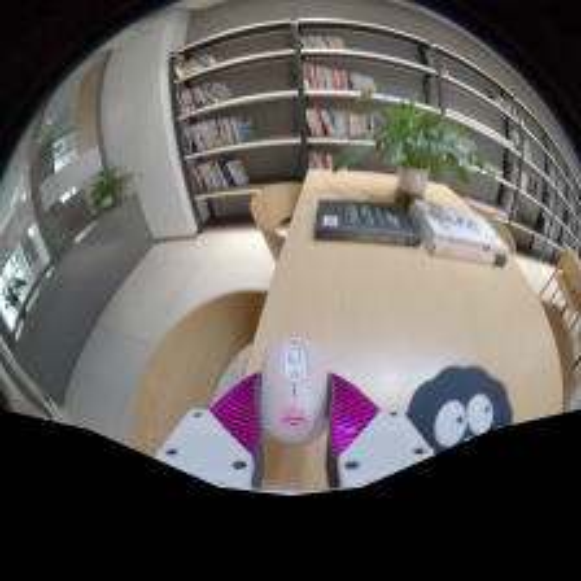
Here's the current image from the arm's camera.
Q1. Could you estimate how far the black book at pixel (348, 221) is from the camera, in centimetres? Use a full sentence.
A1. The distance between the lens and the black book at pixel (348, 221) is 49.4 cm.

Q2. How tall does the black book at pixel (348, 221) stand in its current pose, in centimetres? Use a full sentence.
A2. The black book at pixel (348, 221) rises 3.2 cm from the tabletop.

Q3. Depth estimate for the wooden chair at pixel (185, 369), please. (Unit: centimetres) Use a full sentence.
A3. The image puts the wooden chair at pixel (185, 369) at a depth of 37.3 cm.

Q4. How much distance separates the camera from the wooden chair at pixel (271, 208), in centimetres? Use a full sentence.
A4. The estimated depth of the wooden chair at pixel (271, 208) from the camera is 86.3 cm.

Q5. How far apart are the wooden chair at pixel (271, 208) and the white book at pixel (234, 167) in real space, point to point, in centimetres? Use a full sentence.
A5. A string stretched from the wooden chair at pixel (271, 208) to the white book at pixel (234, 167) would measure 130.6 cm.

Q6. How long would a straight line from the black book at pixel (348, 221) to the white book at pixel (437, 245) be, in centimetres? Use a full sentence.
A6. Measured point to point, the black book at pixel (348, 221) and the white book at pixel (437, 245) are 21.3 cm apart.

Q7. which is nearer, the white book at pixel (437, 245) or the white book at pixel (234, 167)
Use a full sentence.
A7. In this photo, of the white book at pixel (437, 245) and the white book at pixel (234, 167), the one closer to the camera is the white book at pixel (437, 245).

